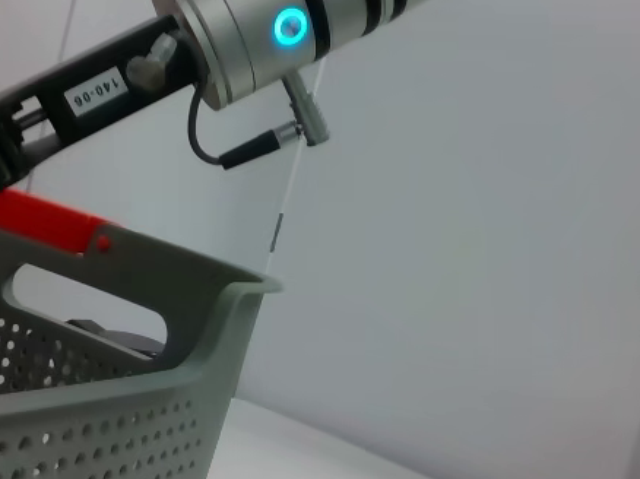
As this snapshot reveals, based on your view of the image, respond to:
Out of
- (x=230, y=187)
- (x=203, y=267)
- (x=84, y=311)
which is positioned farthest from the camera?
(x=230, y=187)

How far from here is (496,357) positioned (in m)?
0.883

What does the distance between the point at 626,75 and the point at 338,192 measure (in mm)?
295

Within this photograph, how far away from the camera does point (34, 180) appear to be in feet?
1.996

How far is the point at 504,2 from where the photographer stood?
88.7 cm

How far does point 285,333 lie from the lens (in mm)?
951

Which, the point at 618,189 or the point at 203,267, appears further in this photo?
the point at 618,189

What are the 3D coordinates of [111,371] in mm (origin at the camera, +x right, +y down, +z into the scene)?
(-111, 71, 469)

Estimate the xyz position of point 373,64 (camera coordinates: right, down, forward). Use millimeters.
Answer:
(55, -181, 927)

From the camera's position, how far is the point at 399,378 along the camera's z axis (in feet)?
2.993

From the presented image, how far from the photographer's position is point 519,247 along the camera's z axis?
34.58 inches

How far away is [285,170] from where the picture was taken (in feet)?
3.077

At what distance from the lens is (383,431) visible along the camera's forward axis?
36.09 inches

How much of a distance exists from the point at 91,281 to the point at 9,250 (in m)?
0.058

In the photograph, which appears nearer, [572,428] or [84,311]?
[84,311]

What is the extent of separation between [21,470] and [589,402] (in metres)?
0.681

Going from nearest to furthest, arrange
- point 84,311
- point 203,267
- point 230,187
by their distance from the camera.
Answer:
point 203,267, point 84,311, point 230,187

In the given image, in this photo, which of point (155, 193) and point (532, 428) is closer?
point (155, 193)

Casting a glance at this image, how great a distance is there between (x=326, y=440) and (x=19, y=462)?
65.2 cm

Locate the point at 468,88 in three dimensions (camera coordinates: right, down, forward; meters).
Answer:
(0.147, -0.151, 0.897)

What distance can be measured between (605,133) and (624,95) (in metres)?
0.038

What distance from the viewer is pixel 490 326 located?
0.886 m

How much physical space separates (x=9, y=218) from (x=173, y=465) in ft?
0.678
